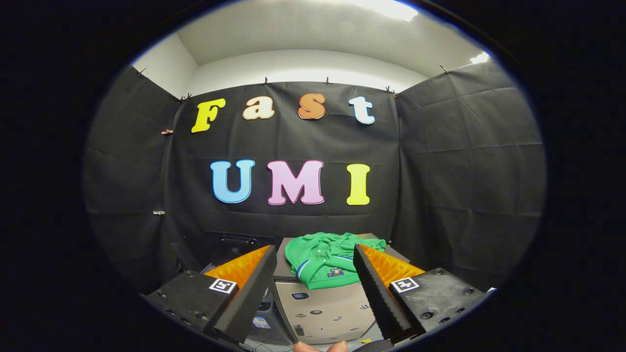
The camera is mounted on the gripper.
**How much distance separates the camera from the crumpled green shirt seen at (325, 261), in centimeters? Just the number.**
35.8

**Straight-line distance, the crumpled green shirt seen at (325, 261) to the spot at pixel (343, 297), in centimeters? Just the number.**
14.6

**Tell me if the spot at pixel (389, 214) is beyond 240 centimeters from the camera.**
No

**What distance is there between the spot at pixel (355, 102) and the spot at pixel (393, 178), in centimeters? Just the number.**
70.8

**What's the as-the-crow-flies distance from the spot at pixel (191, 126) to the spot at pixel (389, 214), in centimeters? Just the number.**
170.3

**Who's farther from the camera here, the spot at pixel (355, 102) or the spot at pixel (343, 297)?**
spot at pixel (355, 102)

